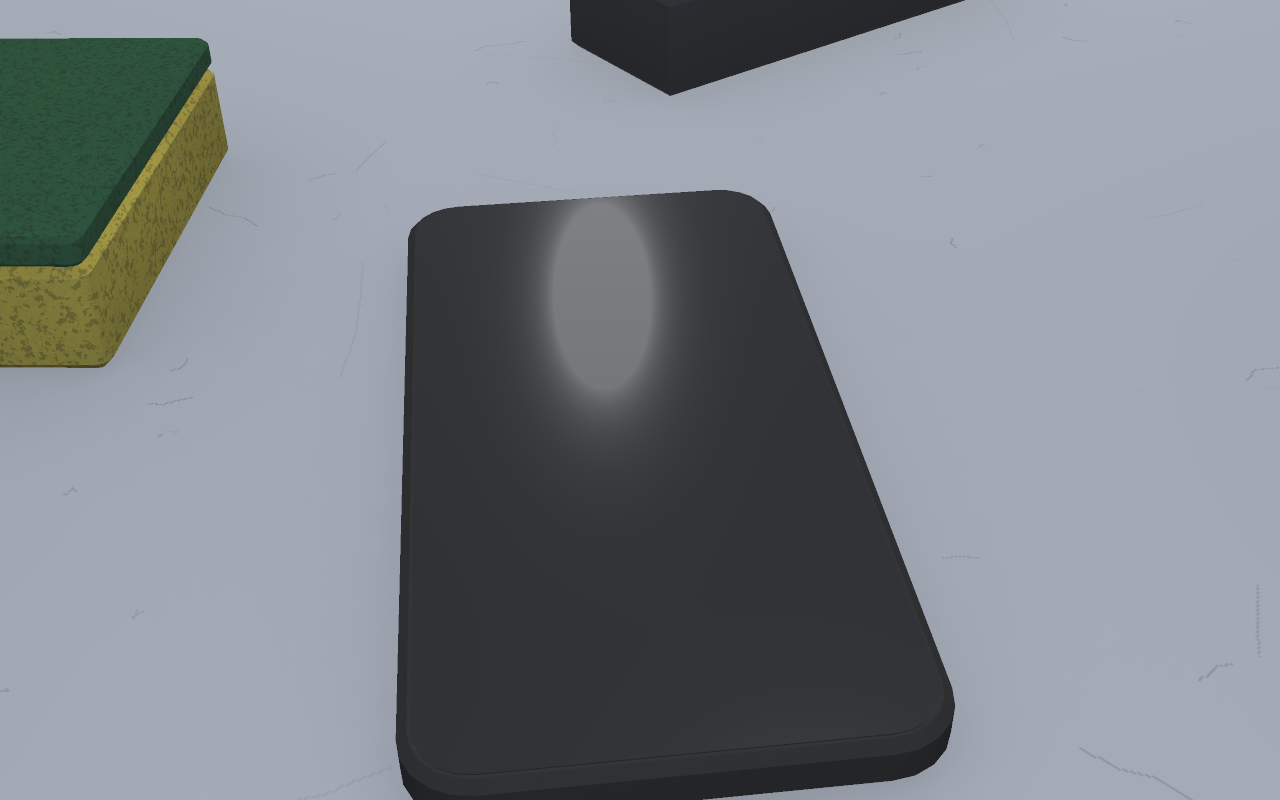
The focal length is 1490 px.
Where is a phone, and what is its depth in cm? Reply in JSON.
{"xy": [640, 519], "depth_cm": 22.4}
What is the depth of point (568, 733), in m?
0.190
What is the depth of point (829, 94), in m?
0.366
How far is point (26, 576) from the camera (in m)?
0.227
